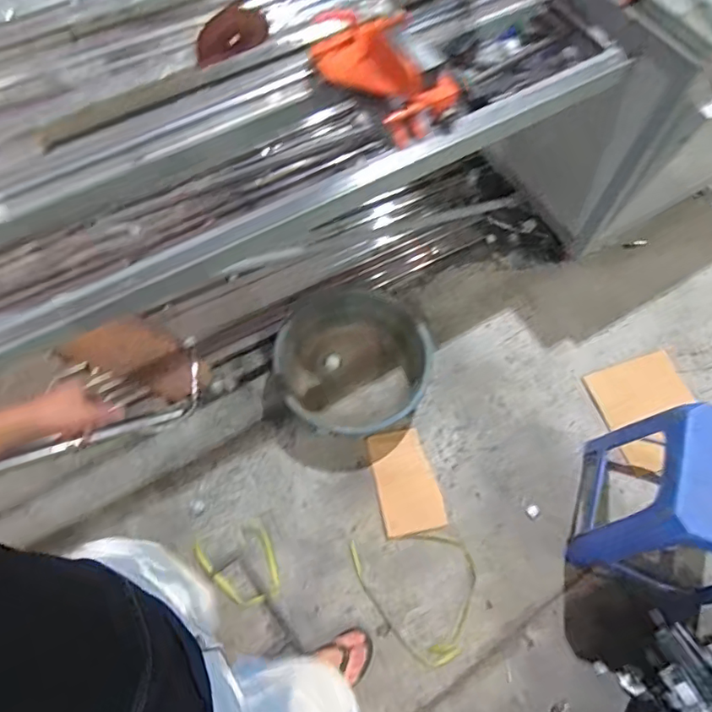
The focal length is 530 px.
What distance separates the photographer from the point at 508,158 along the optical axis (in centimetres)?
163.8

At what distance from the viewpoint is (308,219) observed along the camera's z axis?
36.49 inches

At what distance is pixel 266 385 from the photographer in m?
1.461

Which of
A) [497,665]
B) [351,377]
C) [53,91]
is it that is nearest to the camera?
[497,665]

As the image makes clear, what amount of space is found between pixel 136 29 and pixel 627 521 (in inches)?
85.95

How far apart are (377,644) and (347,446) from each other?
1.522ft

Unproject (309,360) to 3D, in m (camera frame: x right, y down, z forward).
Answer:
(-0.131, 0.012, 1.475)

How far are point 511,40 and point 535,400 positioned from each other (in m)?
0.876

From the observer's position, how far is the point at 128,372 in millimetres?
1474

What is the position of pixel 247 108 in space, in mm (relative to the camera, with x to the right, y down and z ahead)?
(-210, -481, 1024)

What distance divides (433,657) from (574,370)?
83.4cm

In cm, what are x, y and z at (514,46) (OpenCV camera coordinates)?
(34.9, -68.1, 116.0)

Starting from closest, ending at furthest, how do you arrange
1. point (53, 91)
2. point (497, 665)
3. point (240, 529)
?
point (497, 665) < point (240, 529) < point (53, 91)

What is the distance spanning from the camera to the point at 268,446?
4.556 ft

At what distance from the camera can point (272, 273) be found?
156.4cm

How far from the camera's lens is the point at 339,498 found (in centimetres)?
132.7

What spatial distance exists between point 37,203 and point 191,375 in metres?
0.623

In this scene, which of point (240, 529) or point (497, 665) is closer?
point (497, 665)

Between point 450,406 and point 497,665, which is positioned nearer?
point 497,665

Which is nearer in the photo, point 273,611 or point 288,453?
point 273,611

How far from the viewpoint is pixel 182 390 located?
1.458 m

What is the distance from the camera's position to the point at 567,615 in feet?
4.064

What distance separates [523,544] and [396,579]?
319mm
